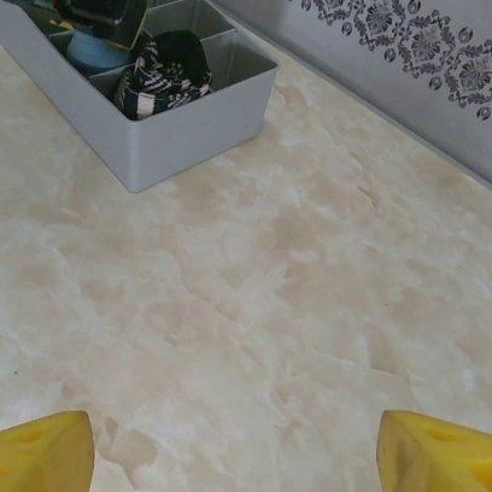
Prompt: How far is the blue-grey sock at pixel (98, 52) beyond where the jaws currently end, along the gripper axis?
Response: 326 millimetres

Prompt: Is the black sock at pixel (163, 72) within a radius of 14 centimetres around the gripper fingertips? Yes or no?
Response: No

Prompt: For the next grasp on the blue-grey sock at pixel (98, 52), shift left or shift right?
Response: Left

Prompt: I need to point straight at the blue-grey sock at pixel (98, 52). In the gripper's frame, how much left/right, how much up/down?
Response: Left: 103 millimetres, up: 56 millimetres

